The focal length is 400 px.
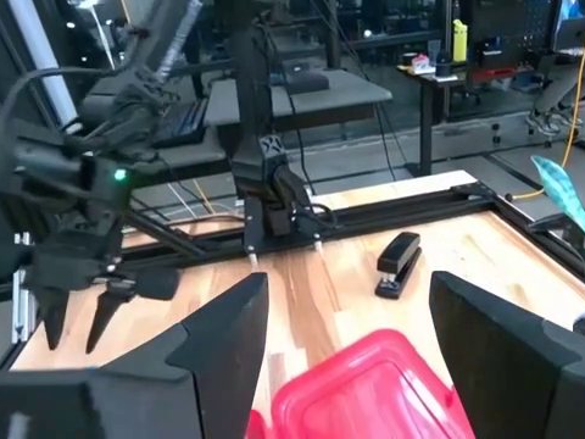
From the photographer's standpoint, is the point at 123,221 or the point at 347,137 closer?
the point at 123,221

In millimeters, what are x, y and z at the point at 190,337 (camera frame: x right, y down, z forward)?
(-17, 20, 69)

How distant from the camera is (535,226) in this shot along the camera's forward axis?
55.6 centimetres

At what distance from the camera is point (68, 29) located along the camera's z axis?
318.3cm

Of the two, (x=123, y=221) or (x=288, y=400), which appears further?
(x=123, y=221)

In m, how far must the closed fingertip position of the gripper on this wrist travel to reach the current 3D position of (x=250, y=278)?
0.029

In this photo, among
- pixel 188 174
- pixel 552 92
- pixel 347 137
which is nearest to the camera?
pixel 188 174

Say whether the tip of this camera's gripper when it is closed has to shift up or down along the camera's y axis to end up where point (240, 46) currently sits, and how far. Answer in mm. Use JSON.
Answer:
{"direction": "up", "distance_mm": 247}

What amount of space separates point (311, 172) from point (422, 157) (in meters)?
0.907

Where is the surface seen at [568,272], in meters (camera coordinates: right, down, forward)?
(0.362, 0.070, 0.491)

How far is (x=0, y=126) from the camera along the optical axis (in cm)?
33.2

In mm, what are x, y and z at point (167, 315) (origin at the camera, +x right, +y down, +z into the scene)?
(-169, 130, 545)

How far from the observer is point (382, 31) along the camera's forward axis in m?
3.336

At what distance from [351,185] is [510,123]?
1.754m

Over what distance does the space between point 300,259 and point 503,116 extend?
3.622m

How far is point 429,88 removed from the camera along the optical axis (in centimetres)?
235.5

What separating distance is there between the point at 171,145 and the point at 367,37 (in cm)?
284.4

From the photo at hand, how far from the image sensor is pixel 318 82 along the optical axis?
3.527 feet

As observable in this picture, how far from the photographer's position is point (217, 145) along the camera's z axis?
1014mm

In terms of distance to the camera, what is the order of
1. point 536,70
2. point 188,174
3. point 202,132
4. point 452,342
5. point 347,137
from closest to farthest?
point 452,342, point 188,174, point 202,132, point 536,70, point 347,137

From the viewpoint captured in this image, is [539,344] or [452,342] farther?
[452,342]

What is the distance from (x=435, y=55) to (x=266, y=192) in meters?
2.239

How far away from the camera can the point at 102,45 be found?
3.247 meters

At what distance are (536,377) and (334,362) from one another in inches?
12.52

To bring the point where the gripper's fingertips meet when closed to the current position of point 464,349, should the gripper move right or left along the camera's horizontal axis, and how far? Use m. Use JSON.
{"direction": "right", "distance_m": 0.020}

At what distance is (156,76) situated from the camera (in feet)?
1.345

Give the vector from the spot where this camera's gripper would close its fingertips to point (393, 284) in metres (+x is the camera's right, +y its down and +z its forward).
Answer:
(0.115, 0.067, 0.401)
